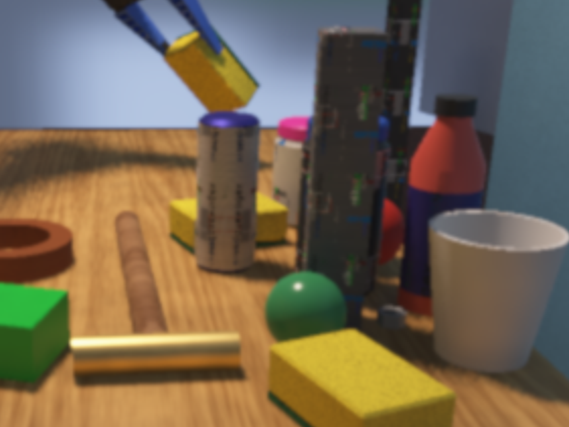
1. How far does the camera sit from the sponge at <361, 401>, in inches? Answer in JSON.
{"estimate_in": 18.8}
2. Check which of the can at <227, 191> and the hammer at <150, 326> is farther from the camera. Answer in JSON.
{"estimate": "can"}
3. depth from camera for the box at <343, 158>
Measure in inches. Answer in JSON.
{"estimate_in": 24.5}
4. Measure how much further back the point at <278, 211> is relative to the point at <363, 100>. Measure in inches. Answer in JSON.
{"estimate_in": 9.0}
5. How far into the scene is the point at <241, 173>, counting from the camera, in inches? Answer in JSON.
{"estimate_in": 29.3}
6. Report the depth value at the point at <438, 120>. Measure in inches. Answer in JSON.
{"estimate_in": 26.8}
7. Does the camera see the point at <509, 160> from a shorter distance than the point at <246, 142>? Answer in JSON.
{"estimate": false}
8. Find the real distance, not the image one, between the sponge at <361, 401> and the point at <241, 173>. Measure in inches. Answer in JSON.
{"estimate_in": 12.1}
